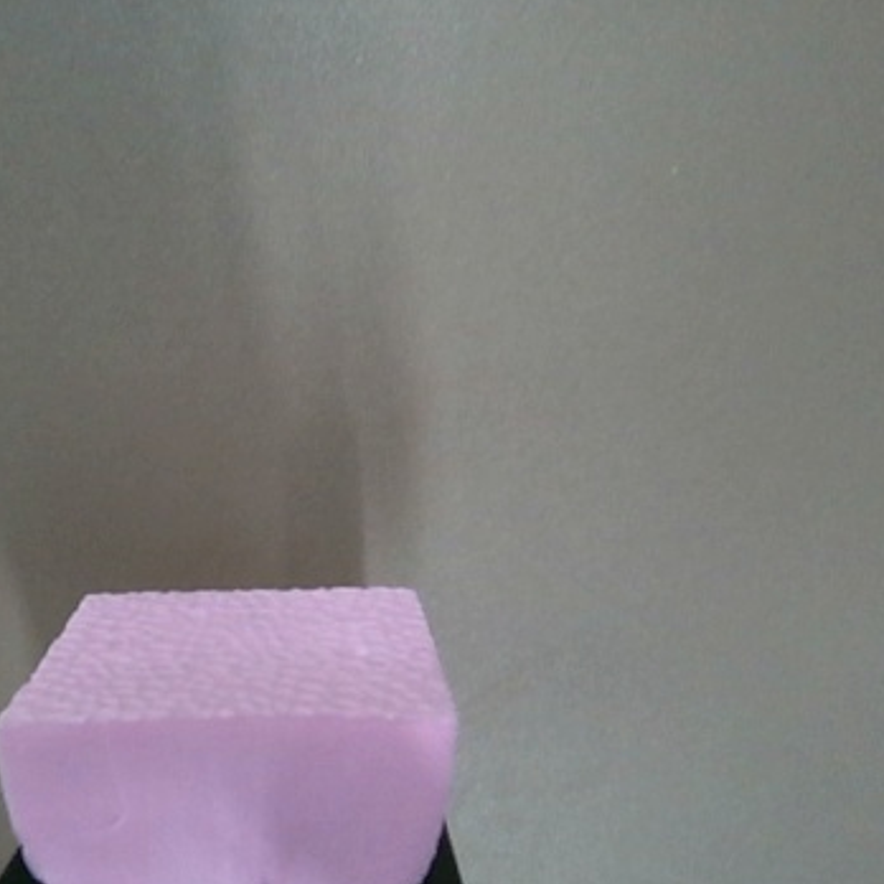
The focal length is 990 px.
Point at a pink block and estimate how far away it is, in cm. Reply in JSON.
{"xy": [224, 760], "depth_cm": 12.1}
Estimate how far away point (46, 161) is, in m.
0.196
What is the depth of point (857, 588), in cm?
21.6
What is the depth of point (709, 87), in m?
0.197
